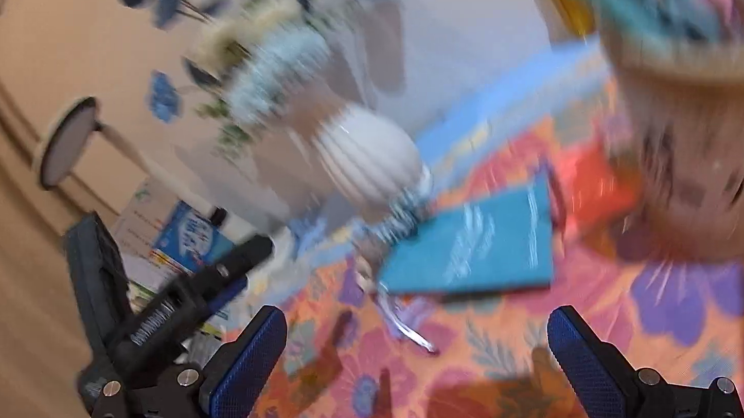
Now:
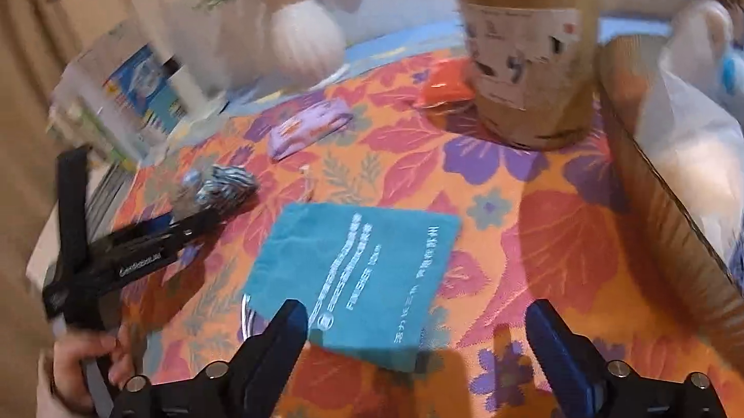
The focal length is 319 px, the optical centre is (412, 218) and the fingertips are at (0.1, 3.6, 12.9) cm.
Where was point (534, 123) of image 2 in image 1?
[741, 239]
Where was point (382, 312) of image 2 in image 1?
out of view
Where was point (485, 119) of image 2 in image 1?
[672, 238]
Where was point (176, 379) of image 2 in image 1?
out of view
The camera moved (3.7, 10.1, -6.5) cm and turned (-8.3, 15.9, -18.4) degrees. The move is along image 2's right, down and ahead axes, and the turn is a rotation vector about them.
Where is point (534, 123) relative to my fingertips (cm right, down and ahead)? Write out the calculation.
Match in image 1: (741, 239)
Lens distortion: too large to triangulate
Estimated depth ≈ 18.3 cm
Right of the camera ≈ 7.7 cm
Down from the camera ≈ -6.0 cm
From the fingertips = (right, down, depth) - fingertips = (7.7, -6.0, 18.3) - (0.1, 3.6, 12.9) = (7.6, -9.6, 5.4) cm
Between the fingers? no
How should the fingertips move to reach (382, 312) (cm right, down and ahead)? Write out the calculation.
Match in image 1: out of view, so can't triangulate
Estimated depth ≈ 16.8 cm
Right of the camera ≈ -1.6 cm
Down from the camera ≈ 5.1 cm
From the fingertips = (right, down, depth) - fingertips = (-1.6, 5.1, 16.8) - (0.1, 3.6, 12.9) = (-1.7, 1.5, 3.9) cm
Between the fingers? no
